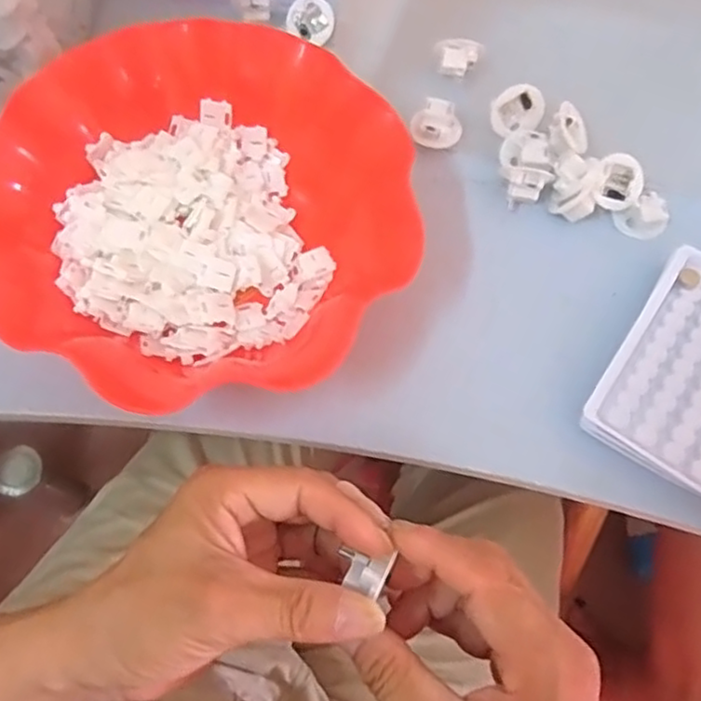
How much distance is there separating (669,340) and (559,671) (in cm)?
20.9

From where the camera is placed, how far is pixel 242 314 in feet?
1.228

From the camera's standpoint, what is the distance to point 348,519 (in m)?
0.266

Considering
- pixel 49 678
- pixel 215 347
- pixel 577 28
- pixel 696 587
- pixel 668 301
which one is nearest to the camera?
pixel 49 678

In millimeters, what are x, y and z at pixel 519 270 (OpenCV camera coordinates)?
(101, -48, 406)

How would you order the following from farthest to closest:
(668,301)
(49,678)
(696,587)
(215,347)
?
(696,587), (668,301), (215,347), (49,678)

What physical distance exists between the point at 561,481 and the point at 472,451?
49 mm

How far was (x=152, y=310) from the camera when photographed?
35.9 cm

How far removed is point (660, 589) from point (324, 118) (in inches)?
28.27

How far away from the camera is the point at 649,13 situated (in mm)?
456

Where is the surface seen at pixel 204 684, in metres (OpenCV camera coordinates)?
(-0.086, 0.195, 0.383)

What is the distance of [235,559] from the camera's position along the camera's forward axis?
26.0 cm

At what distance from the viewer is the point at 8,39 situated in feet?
1.159

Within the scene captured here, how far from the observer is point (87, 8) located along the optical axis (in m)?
0.418

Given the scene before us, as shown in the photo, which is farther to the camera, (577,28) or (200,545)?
(577,28)

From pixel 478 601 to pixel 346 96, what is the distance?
0.270 m

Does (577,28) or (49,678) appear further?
(577,28)

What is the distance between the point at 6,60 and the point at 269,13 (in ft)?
0.590

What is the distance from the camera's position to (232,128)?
401 mm

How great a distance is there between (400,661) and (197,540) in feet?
0.303

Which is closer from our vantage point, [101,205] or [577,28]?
[101,205]

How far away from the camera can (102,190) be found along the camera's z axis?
0.376 metres

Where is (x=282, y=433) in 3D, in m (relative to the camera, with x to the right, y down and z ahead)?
(-0.038, 0.046, 0.364)
